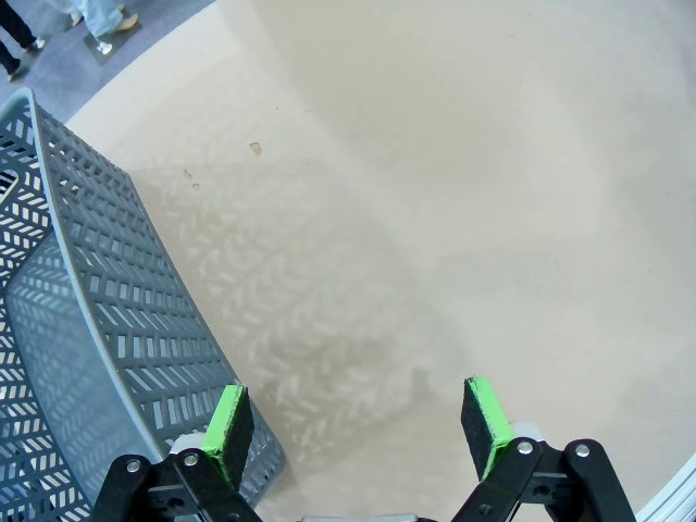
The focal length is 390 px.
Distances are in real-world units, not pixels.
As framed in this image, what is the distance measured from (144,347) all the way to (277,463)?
122 millimetres

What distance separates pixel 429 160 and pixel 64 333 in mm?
331

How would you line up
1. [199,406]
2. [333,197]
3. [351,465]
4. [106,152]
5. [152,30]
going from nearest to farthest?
1. [199,406]
2. [351,465]
3. [333,197]
4. [106,152]
5. [152,30]

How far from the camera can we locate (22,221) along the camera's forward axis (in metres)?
0.260

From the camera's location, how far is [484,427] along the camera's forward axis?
0.104 meters

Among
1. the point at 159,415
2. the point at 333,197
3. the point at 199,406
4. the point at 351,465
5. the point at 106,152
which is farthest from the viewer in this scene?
the point at 106,152

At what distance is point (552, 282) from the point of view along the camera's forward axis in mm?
235

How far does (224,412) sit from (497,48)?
0.314 metres

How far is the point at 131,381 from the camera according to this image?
0.457 ft

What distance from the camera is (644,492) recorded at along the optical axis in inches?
7.66

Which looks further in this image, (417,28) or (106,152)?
(106,152)

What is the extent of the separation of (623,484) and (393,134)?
311 mm

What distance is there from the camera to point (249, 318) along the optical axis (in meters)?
0.259

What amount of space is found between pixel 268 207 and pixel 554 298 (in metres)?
0.205

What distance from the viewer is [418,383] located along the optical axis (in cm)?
23.7

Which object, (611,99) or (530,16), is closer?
(611,99)

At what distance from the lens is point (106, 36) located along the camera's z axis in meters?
1.464

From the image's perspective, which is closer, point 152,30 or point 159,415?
point 159,415

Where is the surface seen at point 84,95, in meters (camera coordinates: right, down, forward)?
(-1.272, -0.808, 1.483)

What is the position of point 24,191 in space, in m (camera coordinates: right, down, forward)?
(-0.264, -0.057, 0.241)

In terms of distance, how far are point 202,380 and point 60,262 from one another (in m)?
0.207

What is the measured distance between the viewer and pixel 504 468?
0.266 ft

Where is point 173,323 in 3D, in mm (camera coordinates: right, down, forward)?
(-102, 37, 216)
